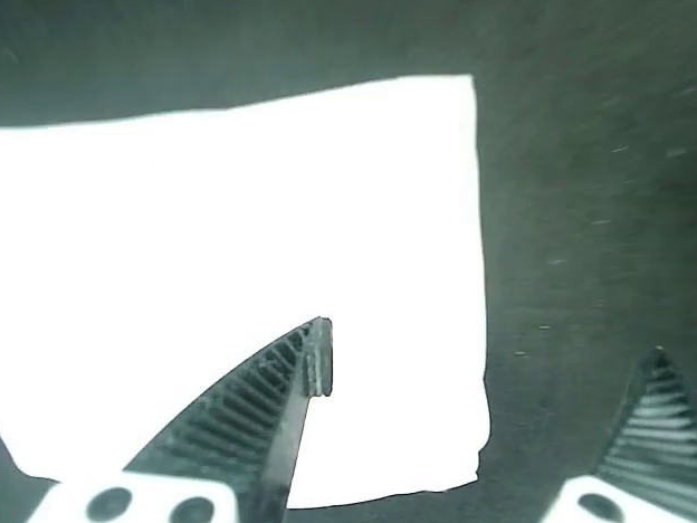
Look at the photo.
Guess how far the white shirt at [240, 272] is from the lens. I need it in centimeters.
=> 18.4 centimeters
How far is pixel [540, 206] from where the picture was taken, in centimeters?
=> 16.6 centimeters
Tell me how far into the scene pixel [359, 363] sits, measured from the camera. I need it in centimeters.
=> 19.5 centimeters
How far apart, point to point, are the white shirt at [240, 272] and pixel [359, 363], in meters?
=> 0.057 meters
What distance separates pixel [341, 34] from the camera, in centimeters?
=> 15.1 centimeters
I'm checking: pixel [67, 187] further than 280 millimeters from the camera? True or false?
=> False
